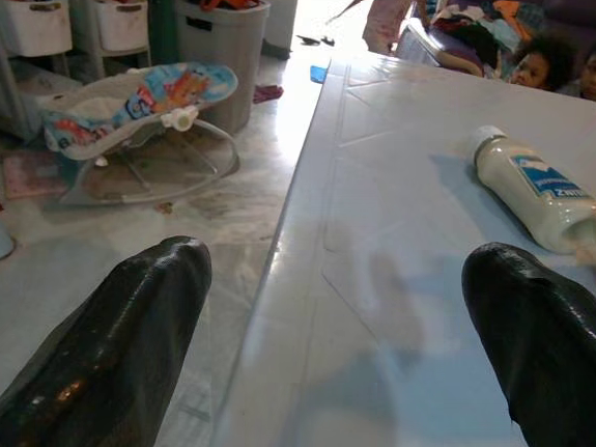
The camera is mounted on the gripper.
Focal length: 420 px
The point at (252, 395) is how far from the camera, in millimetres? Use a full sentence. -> Seen from the camera, the point at (252, 395) lies at a depth of 185 millimetres.
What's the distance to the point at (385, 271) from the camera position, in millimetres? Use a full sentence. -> The point at (385, 271) appears at a camera distance of 269 millimetres.
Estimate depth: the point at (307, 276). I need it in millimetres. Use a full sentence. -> Looking through the camera, the point at (307, 276) is about 253 millimetres away.
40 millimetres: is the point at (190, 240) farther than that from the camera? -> Yes
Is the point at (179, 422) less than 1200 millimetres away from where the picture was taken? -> Yes
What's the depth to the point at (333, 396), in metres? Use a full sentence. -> Along the camera's viewing axis, the point at (333, 396) is 0.191 metres out.
